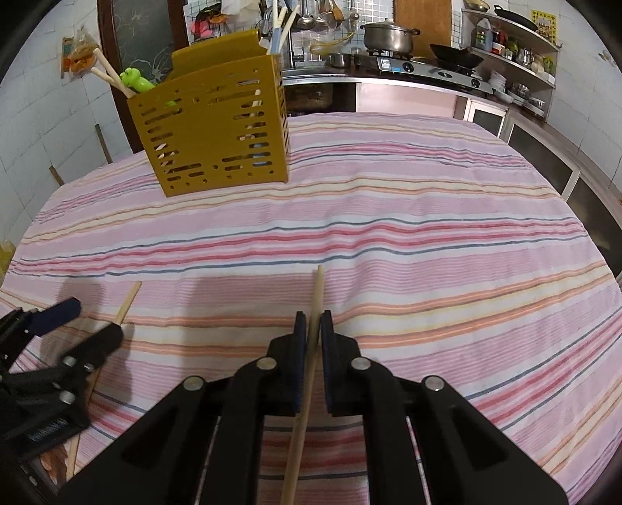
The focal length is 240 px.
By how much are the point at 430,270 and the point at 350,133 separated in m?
0.227

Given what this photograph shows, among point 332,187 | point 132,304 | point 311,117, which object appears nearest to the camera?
point 132,304

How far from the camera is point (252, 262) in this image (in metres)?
0.166

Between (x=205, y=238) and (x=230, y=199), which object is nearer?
(x=205, y=238)

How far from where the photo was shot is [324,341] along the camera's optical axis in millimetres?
97

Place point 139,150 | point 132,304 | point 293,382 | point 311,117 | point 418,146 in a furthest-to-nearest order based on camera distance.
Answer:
point 139,150, point 311,117, point 418,146, point 132,304, point 293,382

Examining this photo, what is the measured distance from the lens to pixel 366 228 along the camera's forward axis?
0.586 feet

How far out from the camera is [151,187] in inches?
9.91

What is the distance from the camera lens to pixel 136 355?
120mm

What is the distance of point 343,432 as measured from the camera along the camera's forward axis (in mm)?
94

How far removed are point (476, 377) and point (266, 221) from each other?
18.8 centimetres

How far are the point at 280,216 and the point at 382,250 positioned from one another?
0.086 m

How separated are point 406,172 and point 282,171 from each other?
129 millimetres

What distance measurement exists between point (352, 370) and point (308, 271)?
0.088 m

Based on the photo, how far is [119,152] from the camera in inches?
48.67

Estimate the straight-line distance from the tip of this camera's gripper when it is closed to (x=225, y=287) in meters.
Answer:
0.066

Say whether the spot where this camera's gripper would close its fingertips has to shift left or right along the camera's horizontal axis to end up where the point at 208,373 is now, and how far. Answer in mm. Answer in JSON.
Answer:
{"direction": "left", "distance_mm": 61}

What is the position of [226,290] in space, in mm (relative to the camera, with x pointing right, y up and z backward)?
(-57, -24, -152)

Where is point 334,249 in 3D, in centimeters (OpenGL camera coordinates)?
(1.6, 0.4, -16.8)

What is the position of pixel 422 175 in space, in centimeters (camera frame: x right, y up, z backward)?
(11.8, 8.5, -22.7)

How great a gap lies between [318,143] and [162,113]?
18.8 cm

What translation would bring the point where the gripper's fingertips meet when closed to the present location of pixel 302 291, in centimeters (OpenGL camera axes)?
(-0.7, 1.3, -2.0)

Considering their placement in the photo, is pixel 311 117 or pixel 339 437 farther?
pixel 311 117

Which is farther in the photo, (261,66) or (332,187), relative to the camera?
(332,187)

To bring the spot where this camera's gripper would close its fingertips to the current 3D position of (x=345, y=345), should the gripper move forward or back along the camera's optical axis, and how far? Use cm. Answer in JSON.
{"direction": "back", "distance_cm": 3.5}

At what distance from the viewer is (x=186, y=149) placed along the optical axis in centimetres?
20.0

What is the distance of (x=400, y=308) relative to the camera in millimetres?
136
